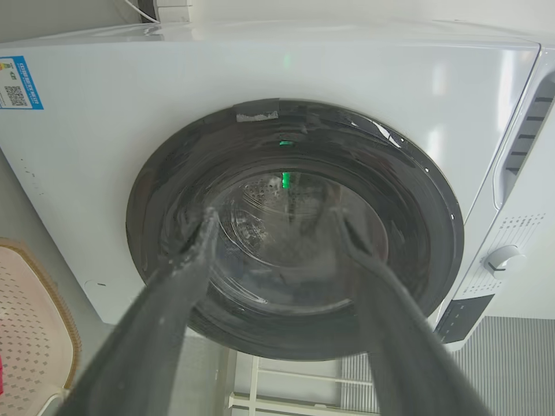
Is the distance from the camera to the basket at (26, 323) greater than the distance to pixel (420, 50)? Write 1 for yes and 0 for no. 1
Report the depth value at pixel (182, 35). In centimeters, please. around 36.1 centimeters
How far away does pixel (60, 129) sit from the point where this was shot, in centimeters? around 40.5 centimeters
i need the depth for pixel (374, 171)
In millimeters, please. around 341 millimeters
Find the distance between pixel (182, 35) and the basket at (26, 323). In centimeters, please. around 49.2 centimeters
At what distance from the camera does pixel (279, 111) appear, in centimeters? around 31.6 centimeters
